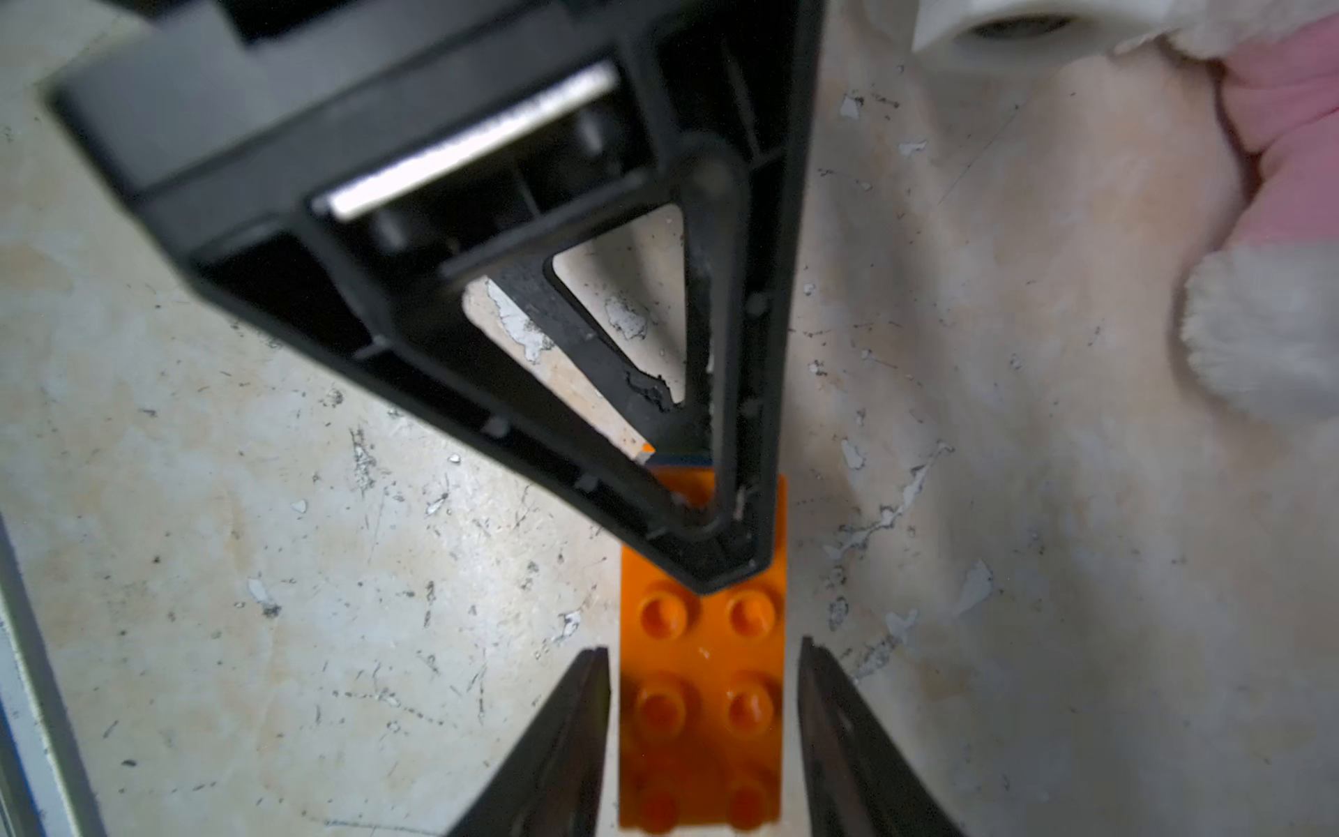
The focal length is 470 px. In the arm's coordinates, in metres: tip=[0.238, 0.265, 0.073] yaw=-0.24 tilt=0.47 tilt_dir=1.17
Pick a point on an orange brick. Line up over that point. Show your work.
Orange brick: at (704, 695)
Going straight down, the gripper lands at: (691, 676)
Gap right in the picture ≈ 0.003 m
Gap up in the picture ≈ -0.002 m
Picture right, in the arm's axes = (cos(yaw), sin(yaw)) = (cos(-0.24), sin(-0.24)) = (0.971, -0.238)
Picture up, in the arm's axes = (-sin(yaw), cos(yaw)) = (0.238, 0.971)
Move = gap right * picture right + gap up * picture up = 0.003 * (0.971, -0.238) + (-0.002) * (0.238, 0.971) = (0.002, -0.003) m
Target = tip + move = (0.238, 0.265) + (0.002, -0.003) = (0.240, 0.262) m
Length of the move = sqrt(0.002^2 + (-0.003)^2) = 0.004 m
Lined up before moving (within 0.02 m)? 0.004 < 0.02, so yes
